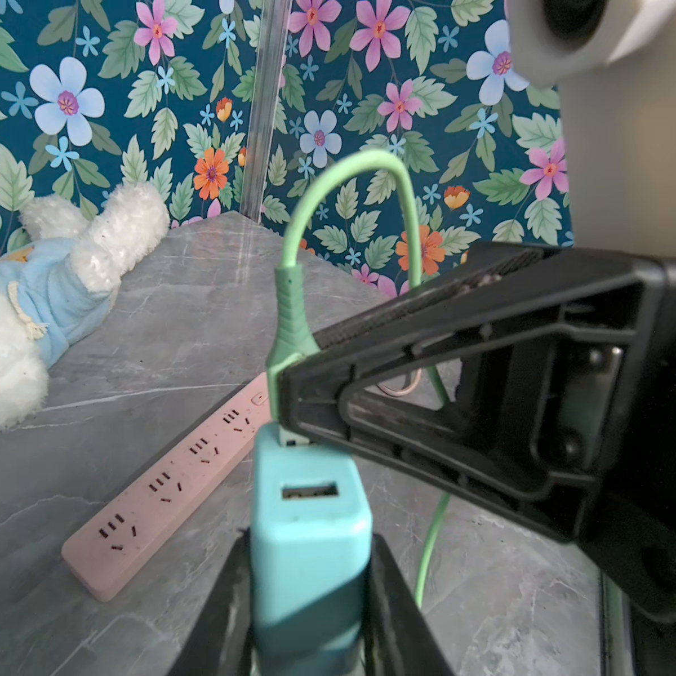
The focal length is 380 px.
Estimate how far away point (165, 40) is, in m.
0.510
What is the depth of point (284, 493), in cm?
8.1
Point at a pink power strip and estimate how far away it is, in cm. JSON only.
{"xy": [107, 550], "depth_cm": 25.9}
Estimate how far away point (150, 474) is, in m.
0.304
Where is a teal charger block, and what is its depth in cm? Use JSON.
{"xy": [310, 503], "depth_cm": 7.6}
